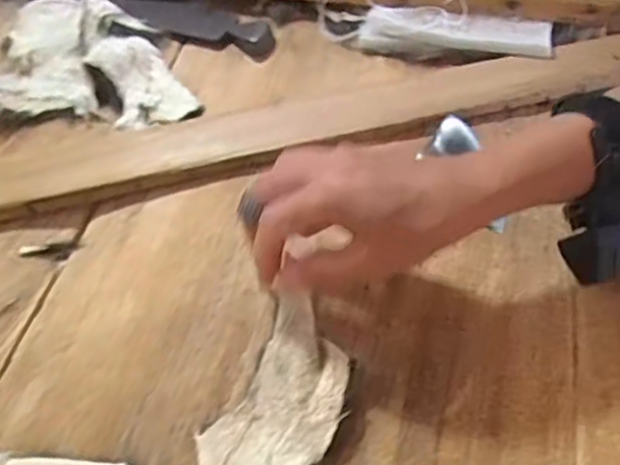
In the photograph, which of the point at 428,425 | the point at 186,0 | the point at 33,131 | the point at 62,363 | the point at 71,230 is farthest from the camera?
the point at 186,0

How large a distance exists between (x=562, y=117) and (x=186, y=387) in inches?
9.75

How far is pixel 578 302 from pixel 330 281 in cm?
15.5

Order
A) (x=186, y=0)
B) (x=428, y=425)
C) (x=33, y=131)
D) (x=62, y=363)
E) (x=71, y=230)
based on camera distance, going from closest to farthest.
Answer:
(x=428, y=425) < (x=62, y=363) < (x=71, y=230) < (x=33, y=131) < (x=186, y=0)

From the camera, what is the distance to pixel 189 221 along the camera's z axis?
42.2cm

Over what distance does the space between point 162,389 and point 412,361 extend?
5.38 inches

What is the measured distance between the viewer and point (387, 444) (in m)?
0.327

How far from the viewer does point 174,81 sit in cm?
49.8

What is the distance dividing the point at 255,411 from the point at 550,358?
166 mm

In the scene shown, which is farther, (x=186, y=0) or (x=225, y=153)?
(x=186, y=0)

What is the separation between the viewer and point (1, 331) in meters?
0.394

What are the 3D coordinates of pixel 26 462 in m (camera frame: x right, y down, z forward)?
(-0.136, 0.111, 0.332)

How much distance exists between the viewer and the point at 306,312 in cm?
35.2

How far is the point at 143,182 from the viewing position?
1.426ft

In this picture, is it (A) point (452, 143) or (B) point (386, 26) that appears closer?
(A) point (452, 143)

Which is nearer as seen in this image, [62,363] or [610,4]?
[62,363]

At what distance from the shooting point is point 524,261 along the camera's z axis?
0.385 m

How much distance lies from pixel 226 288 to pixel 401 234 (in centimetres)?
13.3

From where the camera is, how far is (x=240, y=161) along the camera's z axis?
1.440 feet

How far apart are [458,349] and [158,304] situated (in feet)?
0.583

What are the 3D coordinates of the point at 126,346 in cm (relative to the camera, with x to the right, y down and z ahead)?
(-10.2, 6.4, 37.5)

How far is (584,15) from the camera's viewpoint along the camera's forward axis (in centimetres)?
47.3

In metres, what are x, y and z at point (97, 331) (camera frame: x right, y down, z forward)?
(-0.119, 0.056, 0.382)
